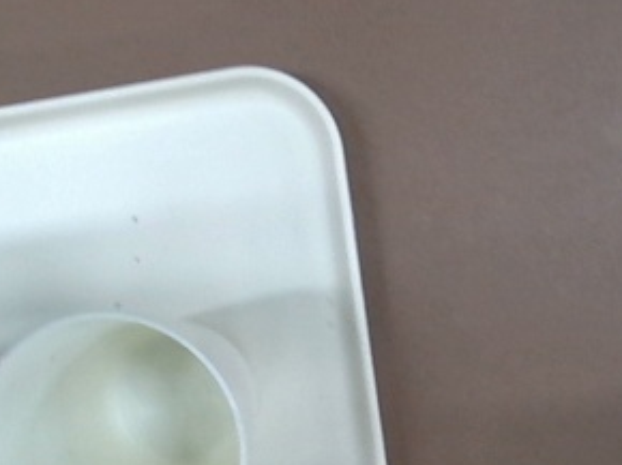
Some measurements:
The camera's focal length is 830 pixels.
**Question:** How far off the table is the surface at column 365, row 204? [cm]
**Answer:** 0.0 centimetres

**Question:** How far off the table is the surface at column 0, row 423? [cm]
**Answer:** 7.5 centimetres

